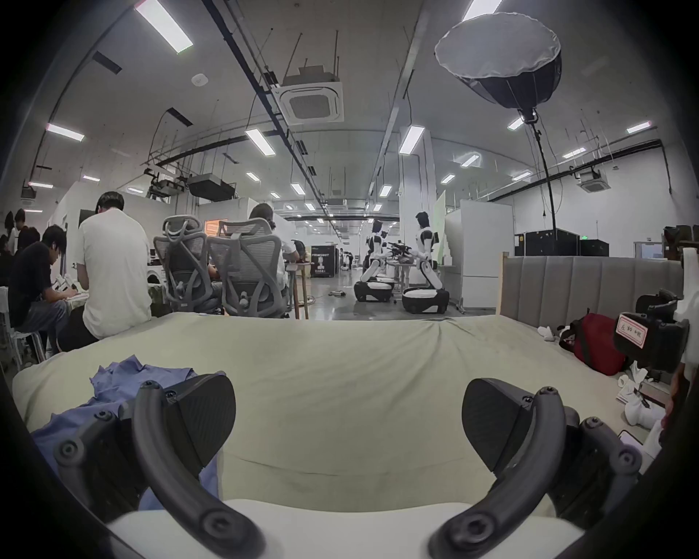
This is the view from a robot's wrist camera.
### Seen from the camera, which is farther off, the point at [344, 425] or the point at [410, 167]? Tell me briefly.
My answer is the point at [410, 167].

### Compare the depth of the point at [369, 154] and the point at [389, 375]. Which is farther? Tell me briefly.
The point at [369, 154] is farther.

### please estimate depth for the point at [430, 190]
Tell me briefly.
Its depth is about 5.57 metres.

